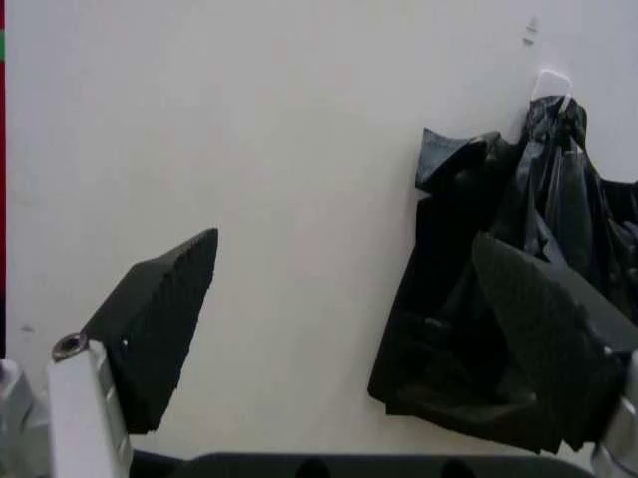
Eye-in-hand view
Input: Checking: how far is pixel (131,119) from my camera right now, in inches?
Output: Approximately 17.8 inches.
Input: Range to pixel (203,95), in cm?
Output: Its depth is about 45.2 centimeters.
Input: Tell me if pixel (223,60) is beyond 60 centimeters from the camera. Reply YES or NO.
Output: NO.
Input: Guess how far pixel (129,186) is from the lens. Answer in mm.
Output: Pixel (129,186) sits about 469 millimeters away.
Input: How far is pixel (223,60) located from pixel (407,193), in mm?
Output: That's roughly 302 millimeters.
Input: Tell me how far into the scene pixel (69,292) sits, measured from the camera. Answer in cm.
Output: 49.1 centimeters.
